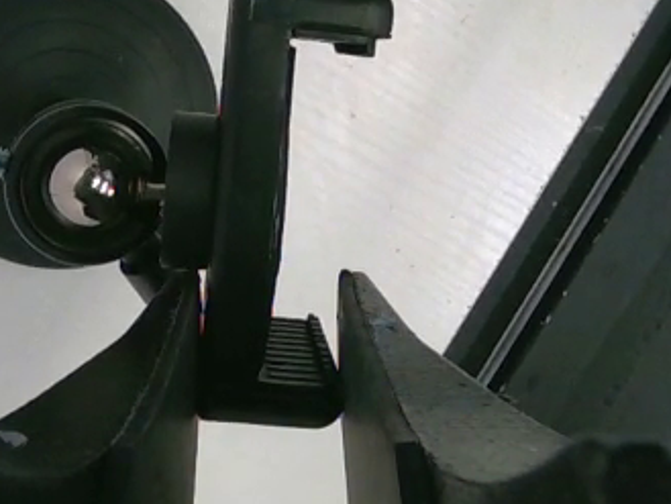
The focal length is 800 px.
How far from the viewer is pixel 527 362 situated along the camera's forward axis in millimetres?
397

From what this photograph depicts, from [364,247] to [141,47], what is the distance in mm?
130

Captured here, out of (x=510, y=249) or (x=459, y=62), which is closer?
(x=459, y=62)

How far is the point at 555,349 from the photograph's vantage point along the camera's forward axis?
1.314 feet

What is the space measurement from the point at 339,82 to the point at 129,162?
204 millimetres

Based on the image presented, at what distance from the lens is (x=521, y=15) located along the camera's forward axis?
13.63 inches

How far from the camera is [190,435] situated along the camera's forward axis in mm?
106

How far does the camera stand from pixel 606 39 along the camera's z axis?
0.365 metres

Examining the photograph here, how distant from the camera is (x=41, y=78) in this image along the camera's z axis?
0.267m

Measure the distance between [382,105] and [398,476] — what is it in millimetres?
279

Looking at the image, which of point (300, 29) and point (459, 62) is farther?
point (459, 62)

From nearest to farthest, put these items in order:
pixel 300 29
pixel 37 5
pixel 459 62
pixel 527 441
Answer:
pixel 527 441, pixel 300 29, pixel 37 5, pixel 459 62

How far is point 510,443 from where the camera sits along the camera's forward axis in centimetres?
7.5

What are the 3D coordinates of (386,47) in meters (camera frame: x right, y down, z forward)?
(0.021, -0.084, 0.328)

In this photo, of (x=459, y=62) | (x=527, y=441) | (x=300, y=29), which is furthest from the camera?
(x=459, y=62)

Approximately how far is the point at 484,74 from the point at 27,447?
12.08 inches

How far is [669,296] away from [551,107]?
124 millimetres

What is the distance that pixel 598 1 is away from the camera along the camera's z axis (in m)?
0.358

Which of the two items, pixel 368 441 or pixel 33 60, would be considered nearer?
pixel 368 441

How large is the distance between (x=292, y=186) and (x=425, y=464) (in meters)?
0.270

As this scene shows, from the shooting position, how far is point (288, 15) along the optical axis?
11.7 centimetres

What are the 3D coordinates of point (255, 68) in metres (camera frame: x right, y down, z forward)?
(-0.012, -0.028, 0.119)

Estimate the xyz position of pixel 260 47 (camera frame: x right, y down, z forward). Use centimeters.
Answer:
(-1.1, -3.1, 11.8)
